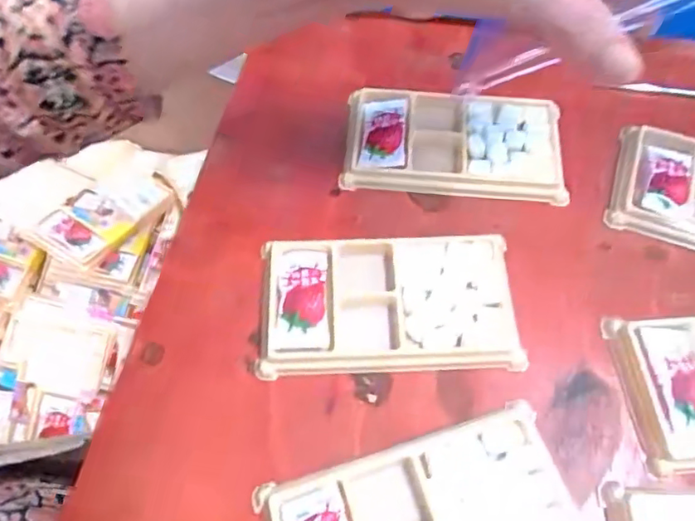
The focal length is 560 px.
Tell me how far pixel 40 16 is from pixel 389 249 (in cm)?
20.1

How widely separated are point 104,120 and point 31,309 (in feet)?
1.051

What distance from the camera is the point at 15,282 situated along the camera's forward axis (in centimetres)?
53.5

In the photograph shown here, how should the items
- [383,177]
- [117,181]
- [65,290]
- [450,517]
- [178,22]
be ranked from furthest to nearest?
[117,181]
[65,290]
[383,177]
[178,22]
[450,517]

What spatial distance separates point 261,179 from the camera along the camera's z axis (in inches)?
14.11

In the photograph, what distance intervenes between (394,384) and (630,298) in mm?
143

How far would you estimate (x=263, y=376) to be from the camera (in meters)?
0.288

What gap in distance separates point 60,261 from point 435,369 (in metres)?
0.406

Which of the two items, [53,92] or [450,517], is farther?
[53,92]

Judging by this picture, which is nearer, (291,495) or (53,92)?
(291,495)

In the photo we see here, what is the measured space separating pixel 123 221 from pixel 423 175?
352mm

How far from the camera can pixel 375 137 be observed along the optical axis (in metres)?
0.354

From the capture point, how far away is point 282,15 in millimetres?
261

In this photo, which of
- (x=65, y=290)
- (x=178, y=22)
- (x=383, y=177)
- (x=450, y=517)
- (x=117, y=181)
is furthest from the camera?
(x=117, y=181)

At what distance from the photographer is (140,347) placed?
299 millimetres

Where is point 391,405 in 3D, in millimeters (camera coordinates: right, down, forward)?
(22, 73, 283)

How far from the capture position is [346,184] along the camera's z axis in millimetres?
349

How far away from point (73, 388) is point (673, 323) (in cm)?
47.3

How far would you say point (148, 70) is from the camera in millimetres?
306

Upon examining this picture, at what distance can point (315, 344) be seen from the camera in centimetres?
28.9

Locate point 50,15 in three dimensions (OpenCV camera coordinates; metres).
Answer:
(-0.131, -0.108, 0.248)

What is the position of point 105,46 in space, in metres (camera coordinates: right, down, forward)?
(-0.111, -0.099, 0.259)

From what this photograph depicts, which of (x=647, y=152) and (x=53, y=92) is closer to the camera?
(x=53, y=92)
